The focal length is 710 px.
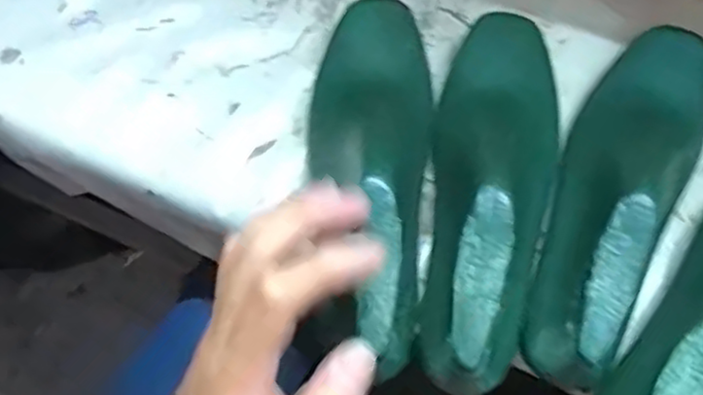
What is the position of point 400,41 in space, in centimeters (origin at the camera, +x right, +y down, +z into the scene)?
(3.1, -9.8, 44.3)

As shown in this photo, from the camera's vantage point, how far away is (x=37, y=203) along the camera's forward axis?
1.057 m

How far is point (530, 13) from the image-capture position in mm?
485

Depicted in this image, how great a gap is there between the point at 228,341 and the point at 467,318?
124 mm

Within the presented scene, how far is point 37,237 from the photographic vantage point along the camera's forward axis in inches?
42.64

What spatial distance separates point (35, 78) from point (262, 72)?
0.497 feet

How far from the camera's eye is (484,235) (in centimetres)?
36.3

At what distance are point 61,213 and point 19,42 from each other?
2.093ft

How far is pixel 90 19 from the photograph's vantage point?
500 mm

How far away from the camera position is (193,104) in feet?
1.550

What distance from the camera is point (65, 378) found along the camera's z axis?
1.157m

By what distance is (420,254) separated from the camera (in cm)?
42.3

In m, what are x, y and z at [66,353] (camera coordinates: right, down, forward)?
(-0.452, 0.248, 1.154)

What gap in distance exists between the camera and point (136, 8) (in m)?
0.499

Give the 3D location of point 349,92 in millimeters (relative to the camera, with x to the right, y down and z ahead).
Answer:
(0, -63, 428)

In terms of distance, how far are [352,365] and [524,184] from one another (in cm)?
16.4

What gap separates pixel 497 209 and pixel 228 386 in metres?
0.159
